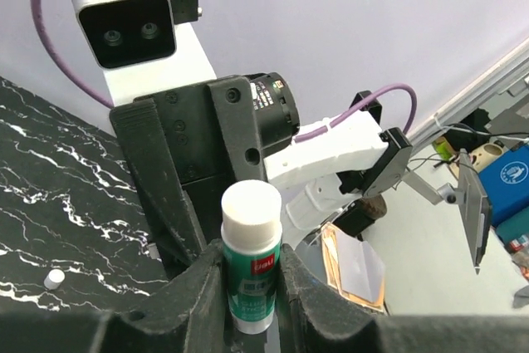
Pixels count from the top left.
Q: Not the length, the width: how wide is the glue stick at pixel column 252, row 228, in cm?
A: 1.8cm
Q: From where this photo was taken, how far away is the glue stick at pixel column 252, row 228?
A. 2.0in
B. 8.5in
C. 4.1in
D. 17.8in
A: C
